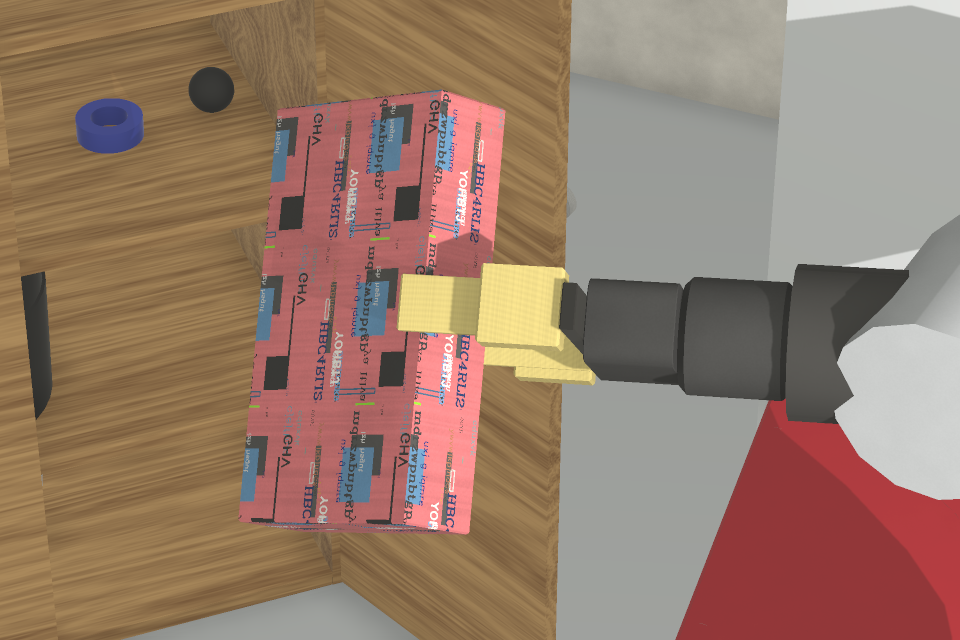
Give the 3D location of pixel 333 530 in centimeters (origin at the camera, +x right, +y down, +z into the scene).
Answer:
(-6.0, 8.7, 129.9)

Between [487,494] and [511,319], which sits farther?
[487,494]

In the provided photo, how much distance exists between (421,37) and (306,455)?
121.3 cm

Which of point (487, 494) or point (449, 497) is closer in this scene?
point (449, 497)

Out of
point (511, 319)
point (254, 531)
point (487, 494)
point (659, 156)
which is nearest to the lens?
point (511, 319)

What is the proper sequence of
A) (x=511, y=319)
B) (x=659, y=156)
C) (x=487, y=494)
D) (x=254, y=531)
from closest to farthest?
(x=511, y=319) < (x=487, y=494) < (x=254, y=531) < (x=659, y=156)

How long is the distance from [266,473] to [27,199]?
139.2 cm

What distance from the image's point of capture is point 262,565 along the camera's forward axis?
9.535 feet

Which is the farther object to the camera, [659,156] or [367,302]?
[659,156]

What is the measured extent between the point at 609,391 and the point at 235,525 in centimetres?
42.2

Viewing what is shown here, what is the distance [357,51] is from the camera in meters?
2.530

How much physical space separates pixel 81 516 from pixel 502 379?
571mm

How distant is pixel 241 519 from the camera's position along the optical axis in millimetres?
1295

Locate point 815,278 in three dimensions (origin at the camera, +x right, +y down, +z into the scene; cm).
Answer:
(13.2, -1.6, 124.2)

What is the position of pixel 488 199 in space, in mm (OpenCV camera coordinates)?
(3, -49, 1273)

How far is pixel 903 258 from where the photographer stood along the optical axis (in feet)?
5.129

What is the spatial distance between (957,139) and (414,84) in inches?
40.14

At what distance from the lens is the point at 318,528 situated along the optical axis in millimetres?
1295

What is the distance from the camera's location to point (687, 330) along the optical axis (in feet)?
4.080

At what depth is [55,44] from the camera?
246.5 centimetres

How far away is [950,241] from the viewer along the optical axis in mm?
1249

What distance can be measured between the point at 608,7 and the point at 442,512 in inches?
92.16

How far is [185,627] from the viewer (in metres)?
2.860
